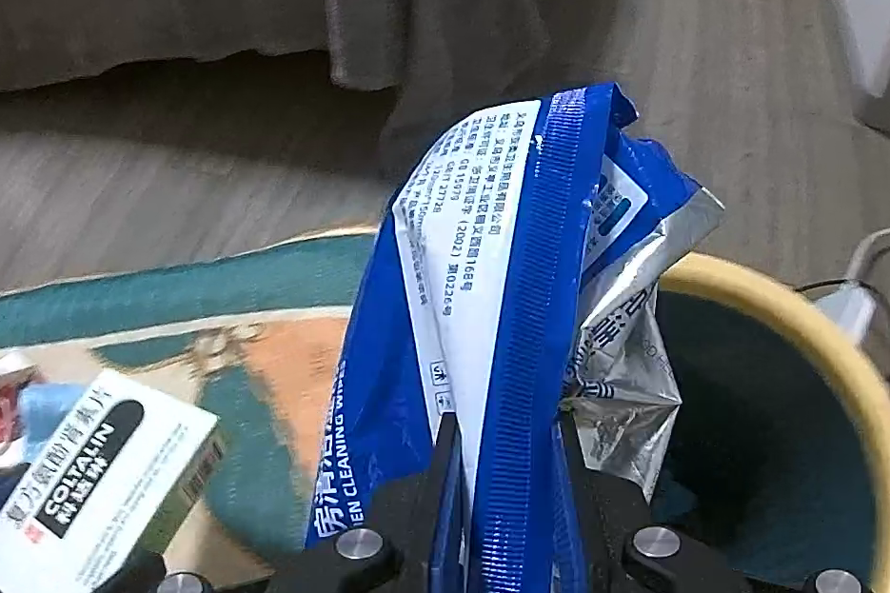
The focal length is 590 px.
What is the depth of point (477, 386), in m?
0.107
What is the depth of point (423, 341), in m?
0.121
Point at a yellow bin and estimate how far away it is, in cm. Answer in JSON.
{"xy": [792, 453], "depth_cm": 29.4}
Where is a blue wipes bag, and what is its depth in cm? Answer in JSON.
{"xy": [523, 251], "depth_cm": 11.4}
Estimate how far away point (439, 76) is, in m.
0.583
